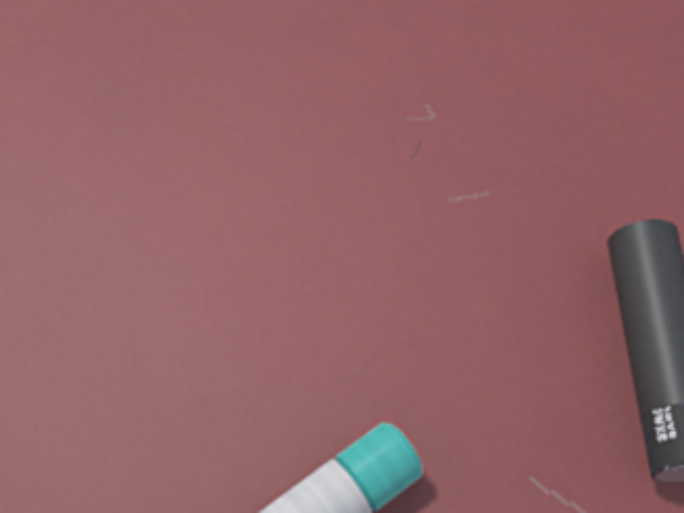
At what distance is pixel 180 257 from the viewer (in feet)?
0.663

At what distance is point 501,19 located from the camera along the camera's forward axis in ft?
0.758

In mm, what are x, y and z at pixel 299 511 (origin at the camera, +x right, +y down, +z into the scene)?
(-7, 44, 166)

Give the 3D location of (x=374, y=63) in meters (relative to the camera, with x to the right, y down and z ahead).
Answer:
(0.008, -0.044, 0.225)

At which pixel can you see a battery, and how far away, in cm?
(666, 353), 17.7 cm

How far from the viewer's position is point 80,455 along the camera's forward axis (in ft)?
0.600

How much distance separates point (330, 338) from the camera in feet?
0.636

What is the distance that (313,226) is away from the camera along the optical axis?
206 millimetres

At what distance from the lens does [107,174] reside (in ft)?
0.693

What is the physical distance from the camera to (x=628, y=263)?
0.189 meters

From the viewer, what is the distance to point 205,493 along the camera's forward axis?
0.589ft
